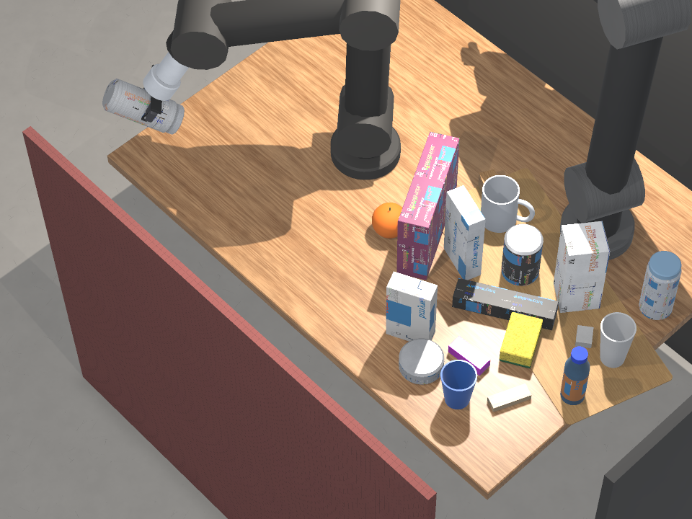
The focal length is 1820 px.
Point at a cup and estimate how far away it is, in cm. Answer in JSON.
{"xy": [458, 383], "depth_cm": 338.8}
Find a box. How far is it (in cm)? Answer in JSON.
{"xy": [464, 233], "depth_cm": 342.7}
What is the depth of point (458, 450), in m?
3.327
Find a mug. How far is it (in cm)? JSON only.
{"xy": [502, 204], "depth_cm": 353.1}
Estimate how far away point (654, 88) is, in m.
3.702
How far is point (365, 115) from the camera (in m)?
3.567
